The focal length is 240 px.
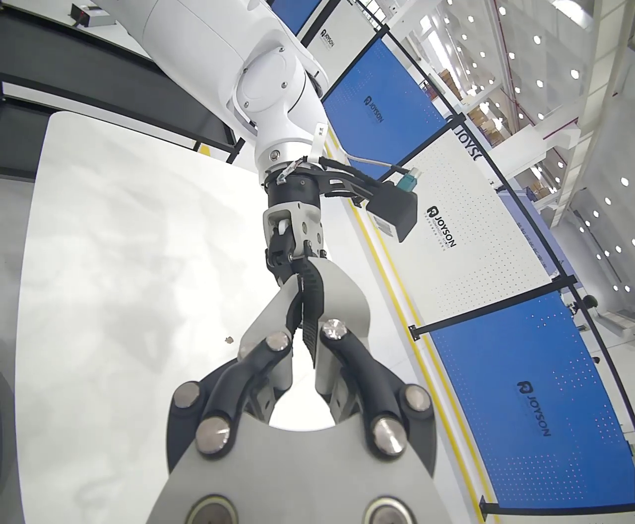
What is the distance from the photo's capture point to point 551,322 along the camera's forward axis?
1.26m

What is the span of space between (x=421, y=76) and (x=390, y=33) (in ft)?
1.45

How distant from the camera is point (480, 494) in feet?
5.44

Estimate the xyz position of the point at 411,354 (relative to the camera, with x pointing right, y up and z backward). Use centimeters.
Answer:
(72.8, -69.0, -174.5)

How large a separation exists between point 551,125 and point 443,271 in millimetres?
3512

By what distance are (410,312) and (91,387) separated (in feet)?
5.92

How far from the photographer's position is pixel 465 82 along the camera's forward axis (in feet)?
13.85

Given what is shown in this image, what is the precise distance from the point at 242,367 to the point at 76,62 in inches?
36.56

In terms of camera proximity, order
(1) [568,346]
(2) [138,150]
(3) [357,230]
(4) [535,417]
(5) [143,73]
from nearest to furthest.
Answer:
1. (2) [138,150]
2. (5) [143,73]
3. (1) [568,346]
4. (4) [535,417]
5. (3) [357,230]

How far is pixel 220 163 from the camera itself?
51.3cm

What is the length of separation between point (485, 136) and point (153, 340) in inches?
212.45

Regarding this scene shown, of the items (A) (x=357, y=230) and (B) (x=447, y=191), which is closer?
(B) (x=447, y=191)

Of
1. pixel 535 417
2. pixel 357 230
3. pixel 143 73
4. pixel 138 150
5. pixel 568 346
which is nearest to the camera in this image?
pixel 138 150

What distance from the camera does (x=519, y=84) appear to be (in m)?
3.65

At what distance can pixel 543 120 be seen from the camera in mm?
3090

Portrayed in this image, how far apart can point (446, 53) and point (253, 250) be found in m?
5.84

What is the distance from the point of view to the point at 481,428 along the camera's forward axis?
1557 millimetres

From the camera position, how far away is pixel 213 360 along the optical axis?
352 mm

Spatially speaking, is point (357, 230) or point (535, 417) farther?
point (357, 230)

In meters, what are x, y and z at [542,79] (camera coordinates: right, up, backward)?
(3.401, 2.624, -3.165)

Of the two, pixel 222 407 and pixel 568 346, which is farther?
pixel 568 346

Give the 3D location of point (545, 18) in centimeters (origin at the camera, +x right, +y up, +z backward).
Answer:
(290.3, 296.2, -250.3)

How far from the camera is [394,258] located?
1.69 meters
